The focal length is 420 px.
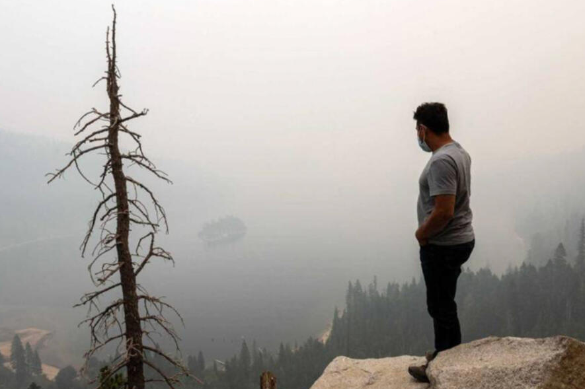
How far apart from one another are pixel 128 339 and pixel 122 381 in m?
2.87

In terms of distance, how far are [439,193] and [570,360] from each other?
249cm

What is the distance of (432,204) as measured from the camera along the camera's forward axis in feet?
19.3

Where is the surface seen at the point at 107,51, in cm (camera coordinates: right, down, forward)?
(-520, -399, 1201)

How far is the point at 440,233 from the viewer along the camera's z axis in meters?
5.92

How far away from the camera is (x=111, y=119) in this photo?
11747 mm

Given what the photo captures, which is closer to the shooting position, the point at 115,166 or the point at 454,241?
the point at 454,241

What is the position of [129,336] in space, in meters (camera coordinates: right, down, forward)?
(-4.56, 3.99, 11.65)

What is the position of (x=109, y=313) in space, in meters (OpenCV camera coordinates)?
(-4.95, 3.22, 11.25)

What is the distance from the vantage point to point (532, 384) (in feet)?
15.8

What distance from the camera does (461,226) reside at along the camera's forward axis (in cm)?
585

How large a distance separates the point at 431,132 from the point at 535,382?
337cm

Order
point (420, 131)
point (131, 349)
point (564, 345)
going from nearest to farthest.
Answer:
point (564, 345)
point (420, 131)
point (131, 349)

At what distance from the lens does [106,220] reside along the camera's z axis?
1107 centimetres

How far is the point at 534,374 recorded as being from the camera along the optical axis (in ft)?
16.1

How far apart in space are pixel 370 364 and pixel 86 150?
828 centimetres

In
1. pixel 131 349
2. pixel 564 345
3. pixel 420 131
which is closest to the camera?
pixel 564 345

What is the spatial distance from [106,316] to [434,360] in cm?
875

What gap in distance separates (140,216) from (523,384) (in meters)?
9.90

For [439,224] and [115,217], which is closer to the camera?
[439,224]

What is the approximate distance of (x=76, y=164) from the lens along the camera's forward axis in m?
11.0

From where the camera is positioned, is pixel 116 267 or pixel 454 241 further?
pixel 116 267

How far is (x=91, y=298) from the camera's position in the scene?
11013mm
